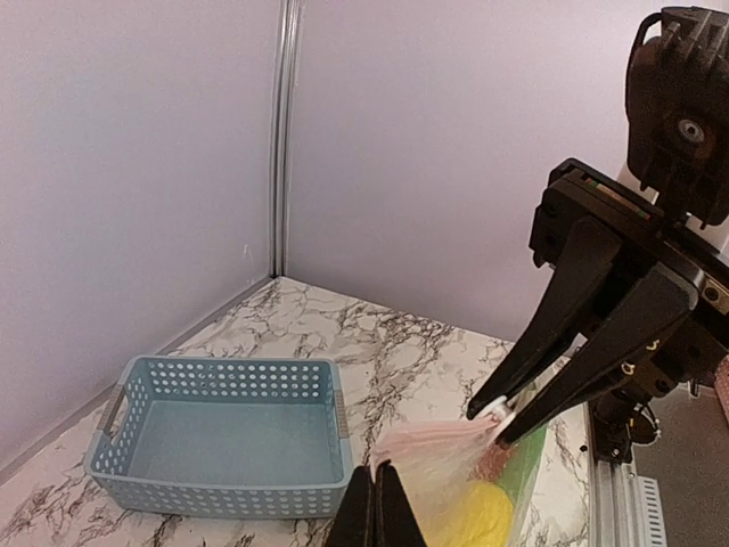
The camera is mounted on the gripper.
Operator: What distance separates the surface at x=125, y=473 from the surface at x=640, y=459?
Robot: 74.3 centimeters
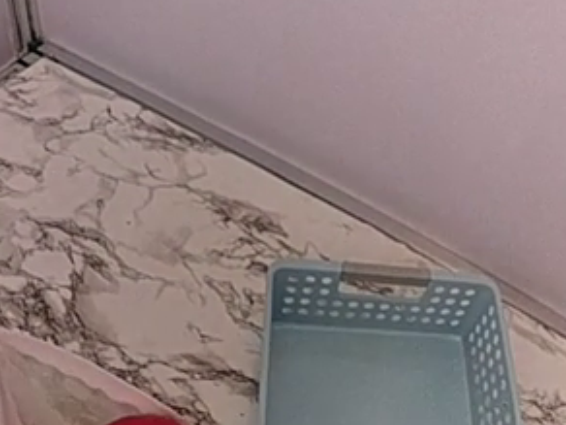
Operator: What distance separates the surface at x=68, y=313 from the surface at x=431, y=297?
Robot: 33.9 centimeters
